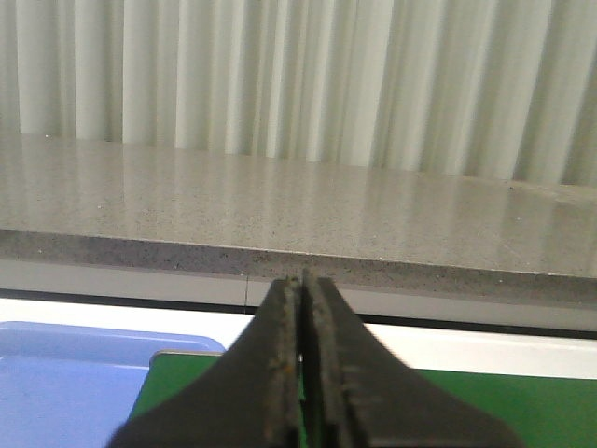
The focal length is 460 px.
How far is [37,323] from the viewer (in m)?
0.498

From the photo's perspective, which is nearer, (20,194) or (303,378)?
(303,378)

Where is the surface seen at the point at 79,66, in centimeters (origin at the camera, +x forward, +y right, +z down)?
(105.8, -50.4, -31.3)

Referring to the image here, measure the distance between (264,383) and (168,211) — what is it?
650mm

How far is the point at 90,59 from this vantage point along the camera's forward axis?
3.488 ft

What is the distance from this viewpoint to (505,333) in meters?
0.621

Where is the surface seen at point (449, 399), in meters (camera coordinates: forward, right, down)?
(0.065, 0.021, 0.027)

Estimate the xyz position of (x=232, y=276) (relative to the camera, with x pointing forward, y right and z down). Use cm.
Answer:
(59.9, -8.7, 9.6)

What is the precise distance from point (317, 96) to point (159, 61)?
0.378 m

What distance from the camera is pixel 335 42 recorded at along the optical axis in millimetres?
1036

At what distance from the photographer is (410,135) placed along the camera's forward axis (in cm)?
107.8

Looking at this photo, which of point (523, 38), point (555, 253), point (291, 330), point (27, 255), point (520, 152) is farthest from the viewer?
point (520, 152)

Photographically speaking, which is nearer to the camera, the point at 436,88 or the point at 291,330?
the point at 291,330

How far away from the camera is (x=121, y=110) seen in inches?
44.62

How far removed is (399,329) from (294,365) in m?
0.560

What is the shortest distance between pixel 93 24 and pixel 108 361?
84.2 cm

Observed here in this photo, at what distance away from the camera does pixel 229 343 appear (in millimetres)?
543

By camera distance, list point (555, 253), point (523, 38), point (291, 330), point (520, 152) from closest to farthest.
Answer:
1. point (291, 330)
2. point (555, 253)
3. point (523, 38)
4. point (520, 152)

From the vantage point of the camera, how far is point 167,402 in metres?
0.064

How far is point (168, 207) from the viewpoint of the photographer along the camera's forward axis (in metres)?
0.704

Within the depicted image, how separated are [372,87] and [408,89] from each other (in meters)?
0.087

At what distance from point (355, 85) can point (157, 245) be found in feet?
2.168

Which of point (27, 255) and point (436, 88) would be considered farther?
point (436, 88)
